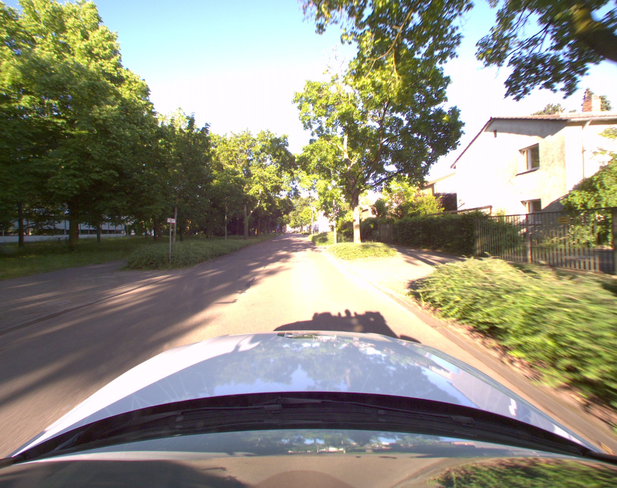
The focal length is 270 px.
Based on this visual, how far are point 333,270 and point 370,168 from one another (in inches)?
240

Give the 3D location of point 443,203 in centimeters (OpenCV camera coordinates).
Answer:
(1254, -379, 2526)

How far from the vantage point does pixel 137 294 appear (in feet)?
23.3

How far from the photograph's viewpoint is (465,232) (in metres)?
12.7

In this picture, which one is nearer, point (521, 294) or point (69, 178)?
point (521, 294)

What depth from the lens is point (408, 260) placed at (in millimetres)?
11821

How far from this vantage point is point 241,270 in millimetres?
11037

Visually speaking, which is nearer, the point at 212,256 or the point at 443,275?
the point at 443,275

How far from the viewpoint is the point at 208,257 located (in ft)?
48.6

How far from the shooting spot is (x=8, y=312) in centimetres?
535

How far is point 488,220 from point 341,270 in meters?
7.08

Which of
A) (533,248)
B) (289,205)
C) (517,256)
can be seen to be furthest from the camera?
(289,205)

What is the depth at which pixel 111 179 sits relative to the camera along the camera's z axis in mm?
13956

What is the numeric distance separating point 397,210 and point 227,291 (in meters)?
21.2

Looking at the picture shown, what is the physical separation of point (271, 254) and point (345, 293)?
10.8m

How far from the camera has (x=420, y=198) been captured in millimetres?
25236

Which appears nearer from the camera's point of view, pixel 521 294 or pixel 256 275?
pixel 521 294

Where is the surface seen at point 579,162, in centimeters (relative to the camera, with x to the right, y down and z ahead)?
(1300, -388, 1328)

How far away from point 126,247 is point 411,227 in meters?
20.3

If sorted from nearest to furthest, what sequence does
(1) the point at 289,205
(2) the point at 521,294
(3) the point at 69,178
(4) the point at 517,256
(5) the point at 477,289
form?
(2) the point at 521,294 → (5) the point at 477,289 → (4) the point at 517,256 → (3) the point at 69,178 → (1) the point at 289,205

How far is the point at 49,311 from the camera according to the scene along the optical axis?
5.56 m

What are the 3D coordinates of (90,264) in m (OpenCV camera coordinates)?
(-10.79, 1.02, 12.69)

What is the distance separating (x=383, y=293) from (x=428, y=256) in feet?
23.6
